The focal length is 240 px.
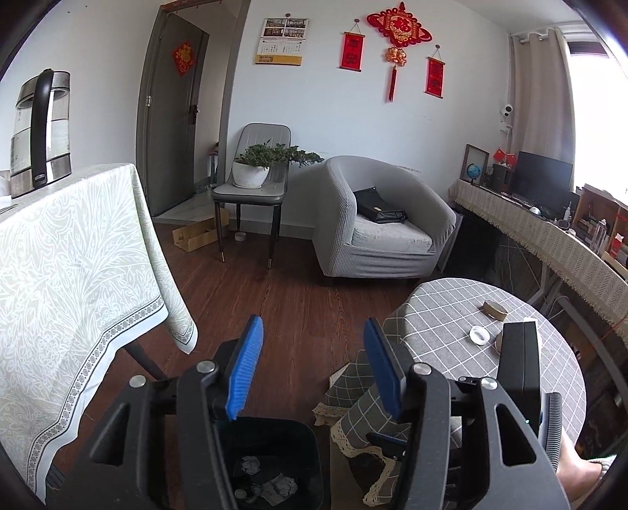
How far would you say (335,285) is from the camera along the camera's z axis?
53.09 inches

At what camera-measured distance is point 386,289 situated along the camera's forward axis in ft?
4.468

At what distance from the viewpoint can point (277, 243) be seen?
1.713 m

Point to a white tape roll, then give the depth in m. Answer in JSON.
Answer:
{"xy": [480, 336], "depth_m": 0.336}

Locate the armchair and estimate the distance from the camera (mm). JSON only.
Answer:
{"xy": [391, 237], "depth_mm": 1146}

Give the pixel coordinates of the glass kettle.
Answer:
(39, 133)

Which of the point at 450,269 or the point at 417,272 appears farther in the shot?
the point at 450,269

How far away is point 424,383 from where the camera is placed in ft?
0.236

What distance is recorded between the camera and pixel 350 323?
1.089m

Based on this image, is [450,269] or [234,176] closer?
[234,176]

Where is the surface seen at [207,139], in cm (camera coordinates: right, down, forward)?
(-118.1, -137.0, 230.6)

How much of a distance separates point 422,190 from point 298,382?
123.1cm

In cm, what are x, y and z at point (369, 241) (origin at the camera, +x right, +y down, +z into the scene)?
(27.4, -9.0, 112.9)

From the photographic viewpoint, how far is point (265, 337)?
3.112 ft

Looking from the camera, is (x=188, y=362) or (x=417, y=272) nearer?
(x=188, y=362)

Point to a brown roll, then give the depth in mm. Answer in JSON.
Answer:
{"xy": [494, 309], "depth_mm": 384}

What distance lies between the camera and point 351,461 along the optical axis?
1.436 feet

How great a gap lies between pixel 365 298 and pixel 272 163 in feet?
2.869

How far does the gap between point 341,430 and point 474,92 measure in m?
2.172

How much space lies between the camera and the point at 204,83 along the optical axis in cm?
192.8

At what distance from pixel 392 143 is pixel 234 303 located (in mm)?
1430
